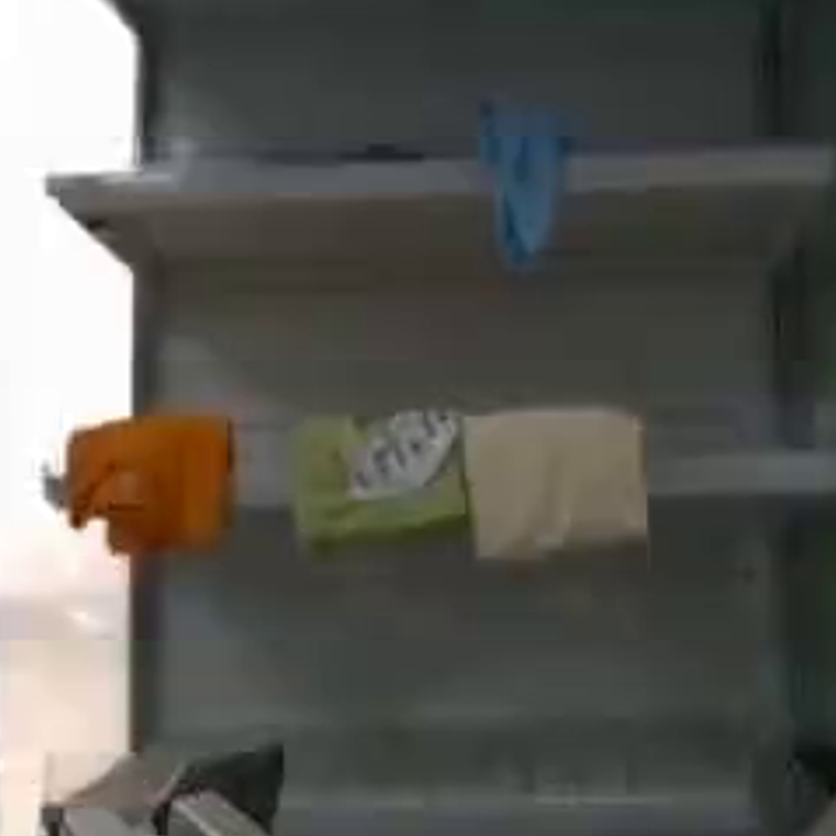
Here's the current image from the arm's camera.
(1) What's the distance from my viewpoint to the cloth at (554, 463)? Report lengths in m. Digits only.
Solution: 1.25
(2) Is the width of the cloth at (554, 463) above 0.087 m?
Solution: yes
